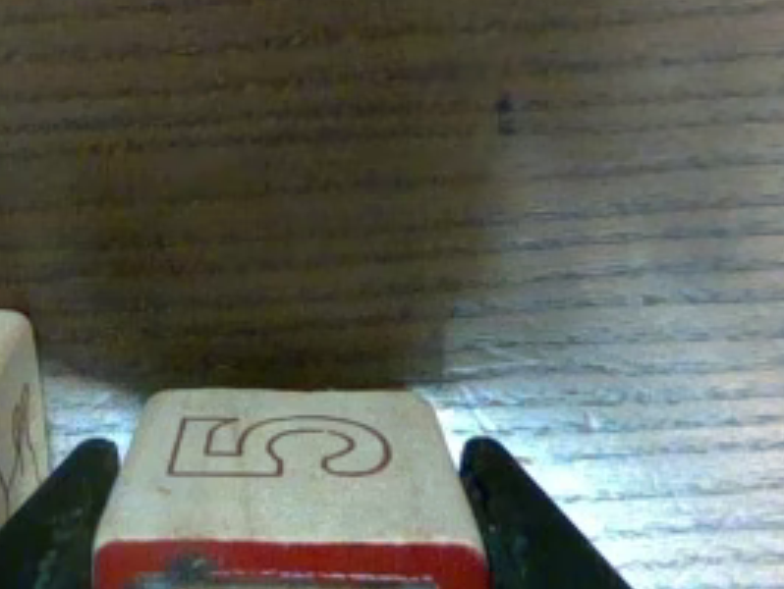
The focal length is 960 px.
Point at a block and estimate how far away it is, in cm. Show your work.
Pixel: (287, 537)
Edge pixels: (98, 538), (478, 538)
Apparent size = 478 - 98 = 380 px
Actual size ~ 2.9 cm
Depth = focal length * actual size / apparent size = 960 * 2.9 / 380 = 7.3 cm
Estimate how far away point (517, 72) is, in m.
0.099
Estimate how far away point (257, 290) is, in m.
0.105
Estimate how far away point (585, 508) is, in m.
0.112
